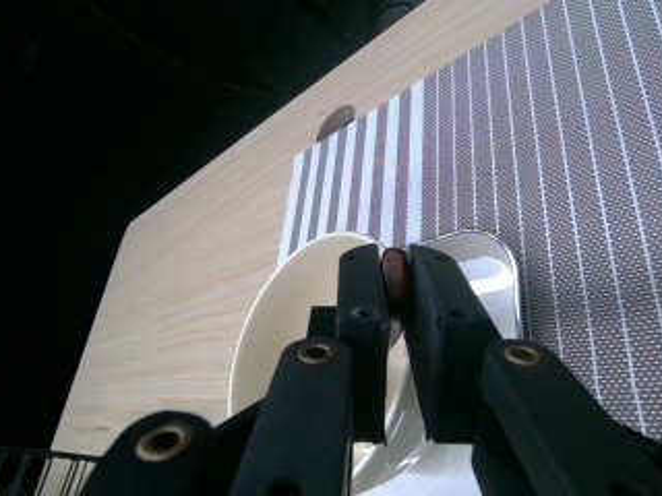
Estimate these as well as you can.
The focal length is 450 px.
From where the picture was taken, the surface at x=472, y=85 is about 28.6 cm away.
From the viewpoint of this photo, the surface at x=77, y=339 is 122.4 cm away.
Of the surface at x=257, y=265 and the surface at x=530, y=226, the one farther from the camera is the surface at x=257, y=265.
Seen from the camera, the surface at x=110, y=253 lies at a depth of 132.1 cm.
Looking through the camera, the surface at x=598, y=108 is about 21.4 cm away.
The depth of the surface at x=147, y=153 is 145.7 cm.
